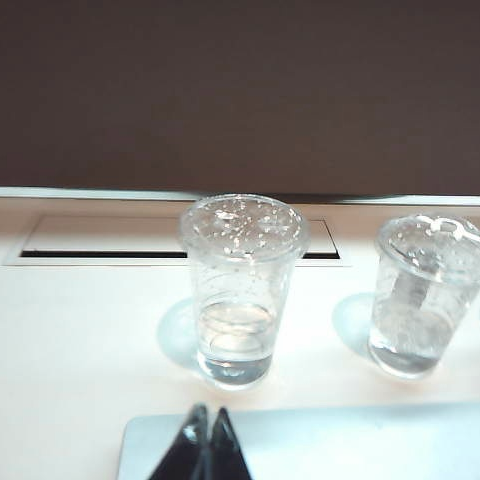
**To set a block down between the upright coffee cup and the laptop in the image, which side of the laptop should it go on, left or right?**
Left.

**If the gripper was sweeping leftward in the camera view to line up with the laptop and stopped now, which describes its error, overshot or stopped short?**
Overshot.

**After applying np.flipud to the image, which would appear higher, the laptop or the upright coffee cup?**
The laptop.

